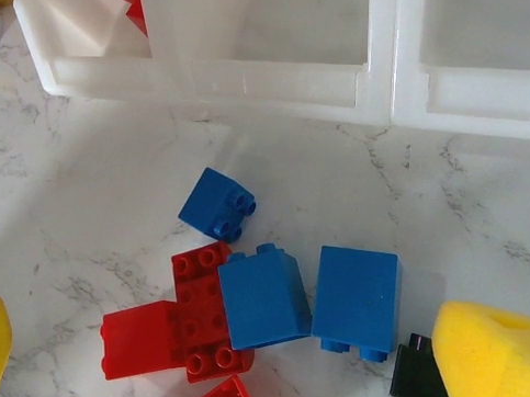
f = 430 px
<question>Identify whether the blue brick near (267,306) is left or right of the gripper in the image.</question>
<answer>right</answer>
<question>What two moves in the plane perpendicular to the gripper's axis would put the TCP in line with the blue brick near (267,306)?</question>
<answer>right by 2 cm, down by 7 cm</answer>
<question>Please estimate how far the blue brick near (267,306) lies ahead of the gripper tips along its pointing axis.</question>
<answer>8 cm</answer>
